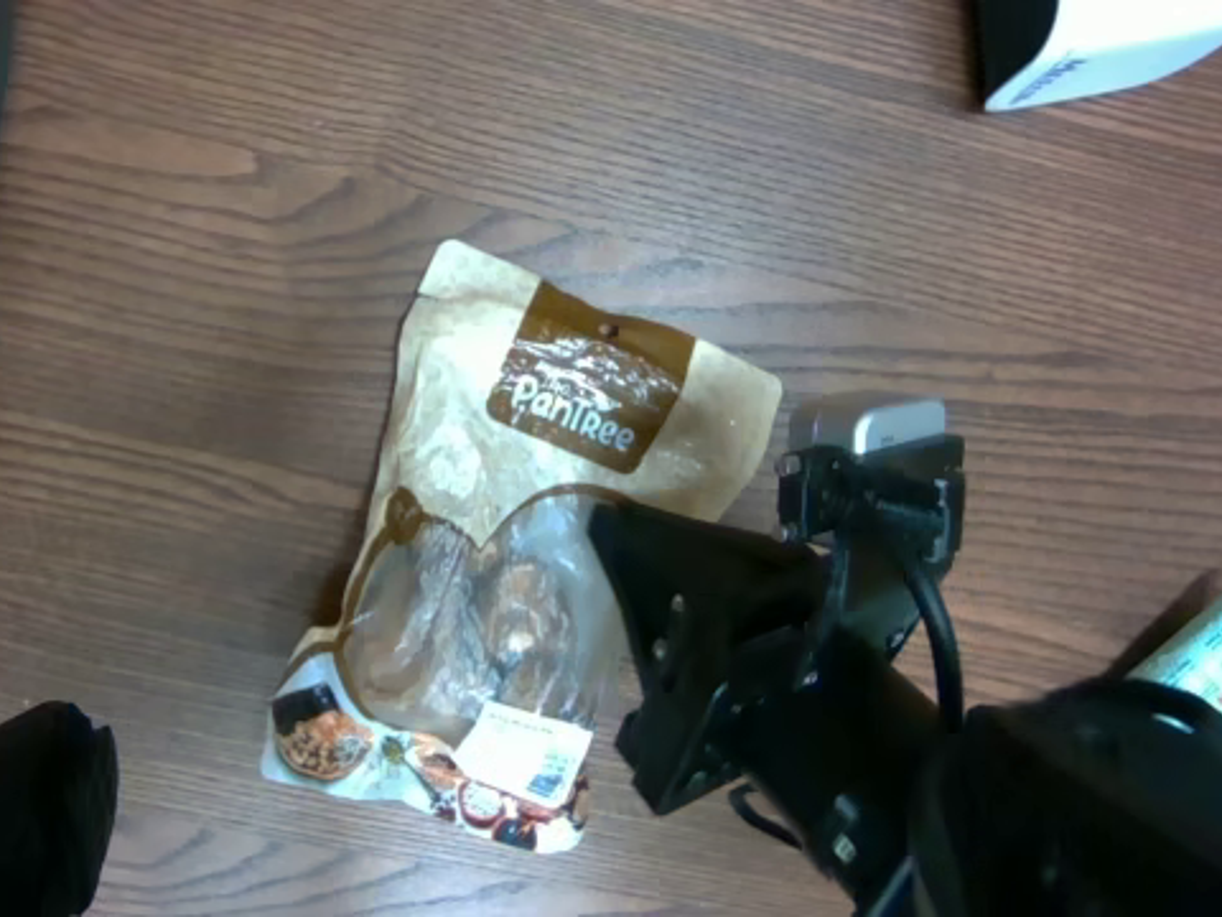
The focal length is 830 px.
Question: Jaw opening for the white label seen at 523,752? Measure in centimetres. Just the number.
Answer: 4.5

